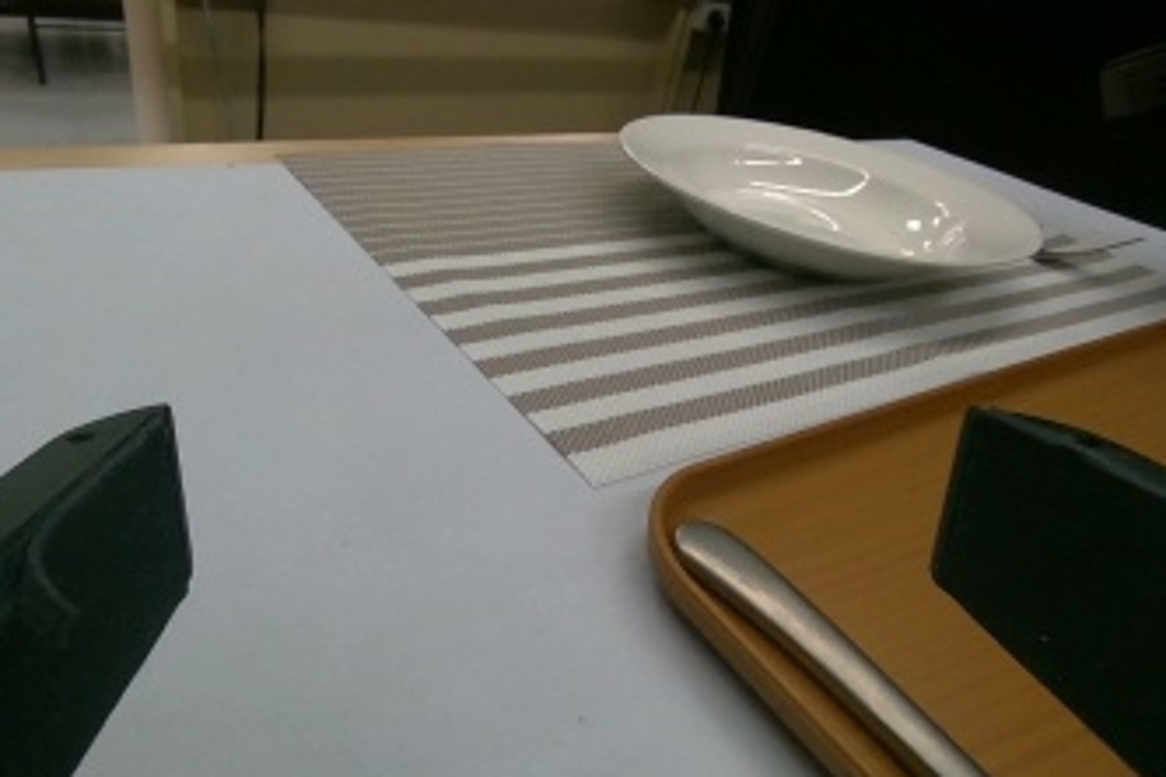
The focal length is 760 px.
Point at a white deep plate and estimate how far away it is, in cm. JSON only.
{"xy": [838, 208], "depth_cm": 44.9}
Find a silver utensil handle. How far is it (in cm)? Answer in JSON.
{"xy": [744, 582], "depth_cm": 18.3}
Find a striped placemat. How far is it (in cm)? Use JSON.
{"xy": [667, 351], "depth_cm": 29.3}
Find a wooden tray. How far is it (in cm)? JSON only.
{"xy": [828, 498], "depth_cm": 22.5}
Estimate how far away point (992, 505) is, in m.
0.088
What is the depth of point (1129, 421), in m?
0.290
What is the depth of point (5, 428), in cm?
20.8
